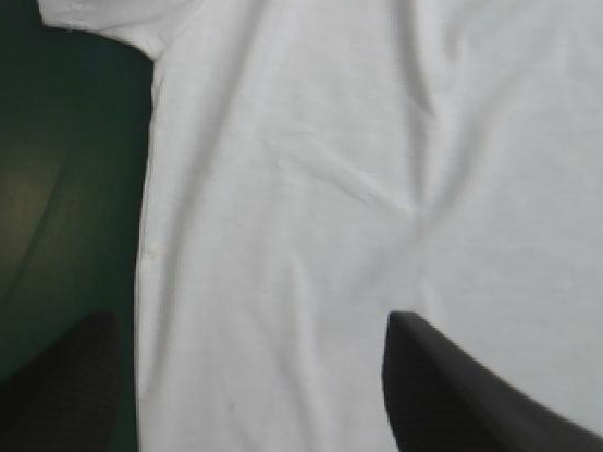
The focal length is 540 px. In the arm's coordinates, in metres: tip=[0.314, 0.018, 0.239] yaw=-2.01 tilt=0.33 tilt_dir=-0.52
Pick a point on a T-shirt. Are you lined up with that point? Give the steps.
T-shirt: pixel (377, 143)
Where the gripper would land: (244, 259)
Gap right in the image ≈ 0.071 m
Gap up in the image ≈ 0.058 m
Image right, in the arm's axes = (cos(yaw), sin(yaw)) = (cos(-2.01), sin(-2.01)) = (-0.425, -0.905)
Image up, in the arm's axes = (-sin(yaw), cos(yaw)) = (0.905, -0.425)
Move = gap right · image right + gap up · image up = 0.071 · (-0.425, -0.905) + 0.058 · (0.905, -0.425) = (0.022, -0.089) m
New position = tip + move = (0.314, 0.018) + (0.022, -0.089) = (0.336, -0.071) m
Length of the move = √(0.022² + (-0.089)²) = 0.092 m
Lined up (within 0.02 m)? 0.092 ≥ 0.02, so no
